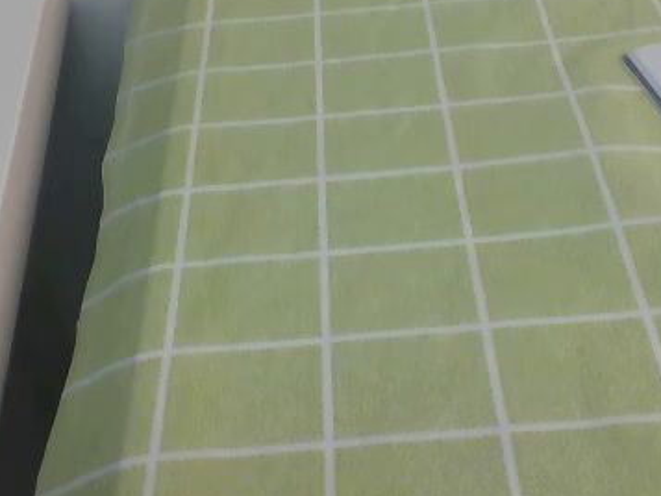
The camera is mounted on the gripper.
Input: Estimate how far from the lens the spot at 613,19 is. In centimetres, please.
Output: 47.6
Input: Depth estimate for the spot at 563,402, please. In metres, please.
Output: 0.323
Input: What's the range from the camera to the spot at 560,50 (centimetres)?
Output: 46.1
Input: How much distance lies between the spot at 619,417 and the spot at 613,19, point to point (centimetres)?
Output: 22.0
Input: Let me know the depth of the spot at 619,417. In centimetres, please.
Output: 31.7
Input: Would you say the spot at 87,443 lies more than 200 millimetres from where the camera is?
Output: Yes.
